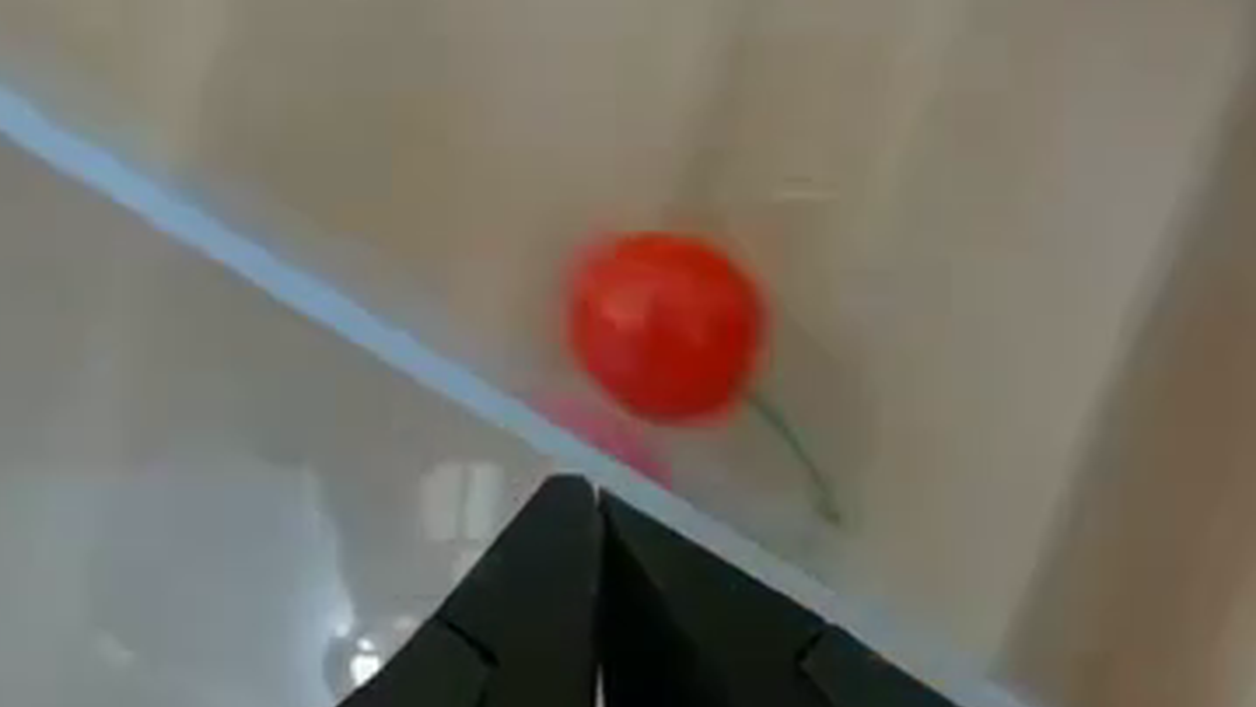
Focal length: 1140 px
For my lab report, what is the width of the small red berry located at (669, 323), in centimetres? 2.6 centimetres
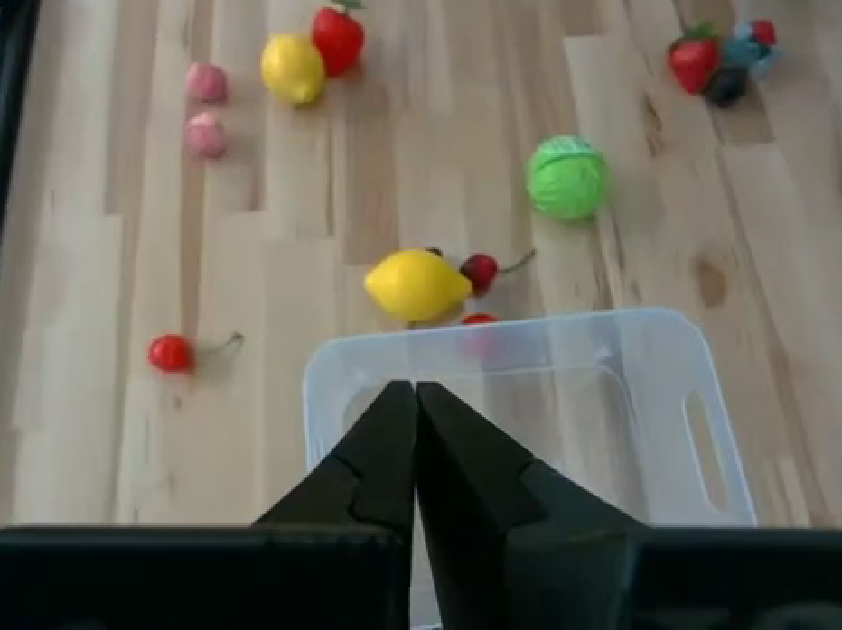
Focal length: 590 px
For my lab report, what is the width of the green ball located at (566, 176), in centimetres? 4.7 centimetres
